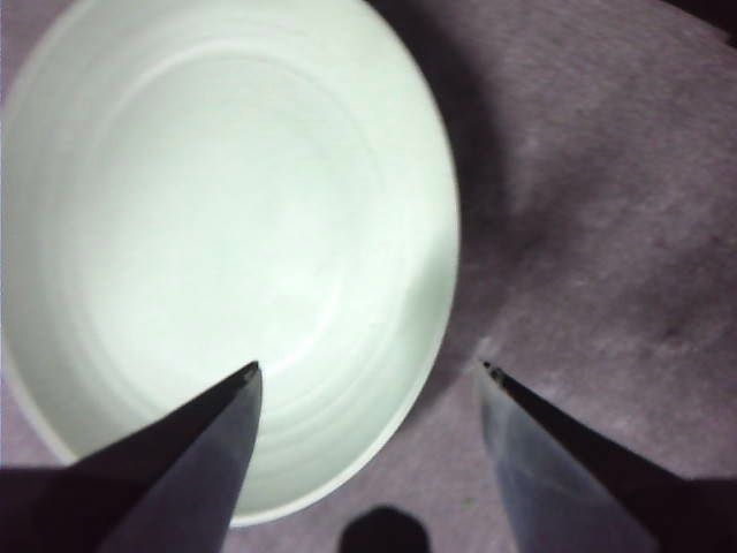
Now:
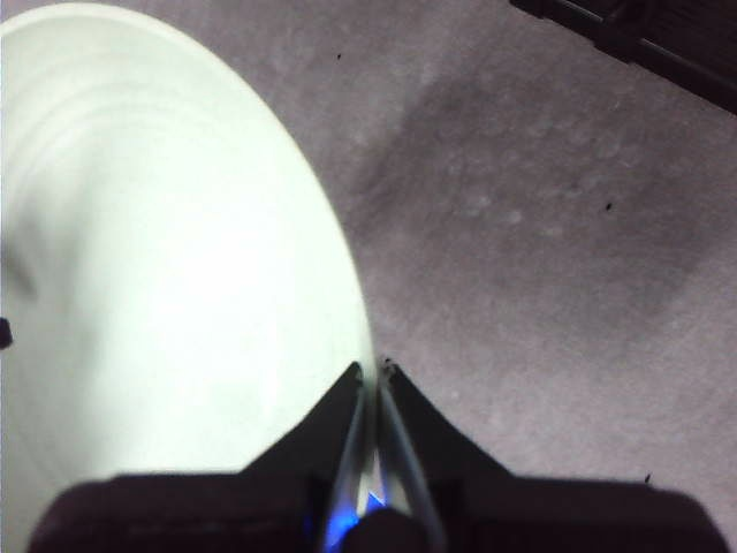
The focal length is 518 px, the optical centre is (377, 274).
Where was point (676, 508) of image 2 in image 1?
on the gripper
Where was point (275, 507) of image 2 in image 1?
on the gripper
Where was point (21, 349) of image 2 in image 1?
out of view
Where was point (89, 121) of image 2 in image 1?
out of view
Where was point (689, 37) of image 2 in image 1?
out of view
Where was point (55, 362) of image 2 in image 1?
out of view
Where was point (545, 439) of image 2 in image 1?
out of view
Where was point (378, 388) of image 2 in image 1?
on the gripper
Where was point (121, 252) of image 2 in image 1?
out of view
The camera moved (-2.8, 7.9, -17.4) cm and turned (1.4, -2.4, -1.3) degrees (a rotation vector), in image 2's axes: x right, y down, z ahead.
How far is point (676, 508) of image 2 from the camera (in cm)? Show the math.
In image 1: it moves with the camera, so can't triangulate
Depth by eye ≈ 5.6 cm
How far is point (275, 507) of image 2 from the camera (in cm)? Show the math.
In image 1: it moves with the camera, so can't triangulate
Depth by eye ≈ 5.4 cm
